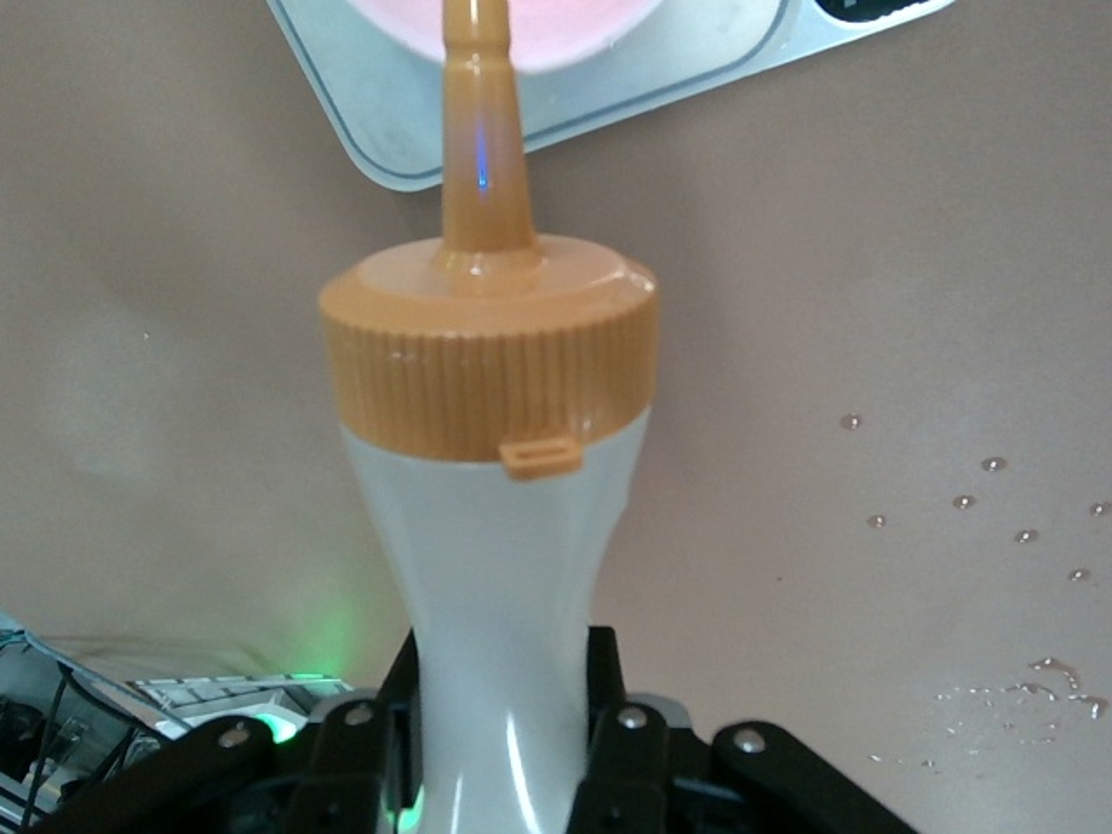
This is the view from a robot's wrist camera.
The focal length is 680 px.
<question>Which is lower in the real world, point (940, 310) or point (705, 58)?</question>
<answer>point (940, 310)</answer>
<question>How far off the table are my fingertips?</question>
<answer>16.7 cm</answer>
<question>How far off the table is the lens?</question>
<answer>25.4 cm</answer>
